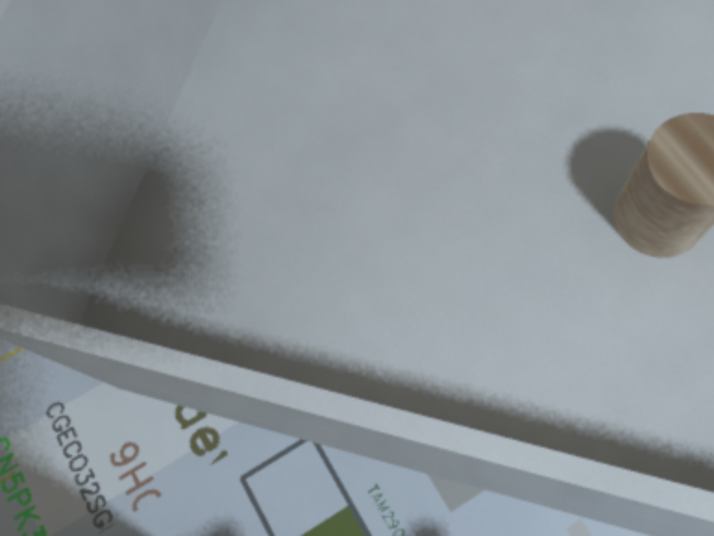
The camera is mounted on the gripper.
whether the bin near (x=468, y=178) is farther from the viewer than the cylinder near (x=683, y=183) yes
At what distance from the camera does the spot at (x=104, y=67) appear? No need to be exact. Somewhere near 19 cm.
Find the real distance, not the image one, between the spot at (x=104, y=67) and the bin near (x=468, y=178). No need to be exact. 11 cm or so.
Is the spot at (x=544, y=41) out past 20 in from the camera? no
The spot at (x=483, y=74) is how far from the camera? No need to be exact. Maybe 22 cm.
